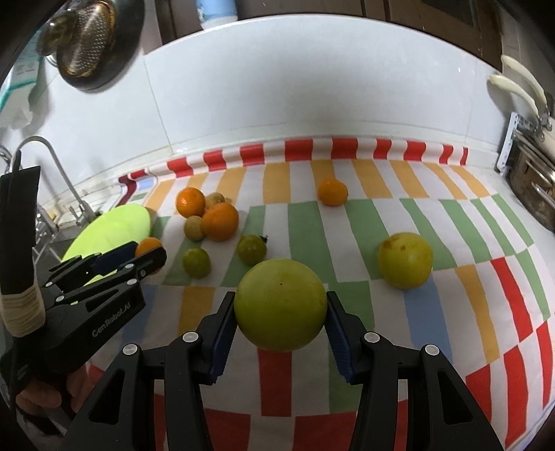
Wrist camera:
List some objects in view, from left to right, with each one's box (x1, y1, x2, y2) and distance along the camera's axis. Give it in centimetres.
lime green plate: [63, 204, 151, 261]; 27.1 cm
small brown round fruit: [184, 216, 205, 241]; 22.7 cm
small brown round fruit: [205, 192, 225, 210]; 25.5 cm

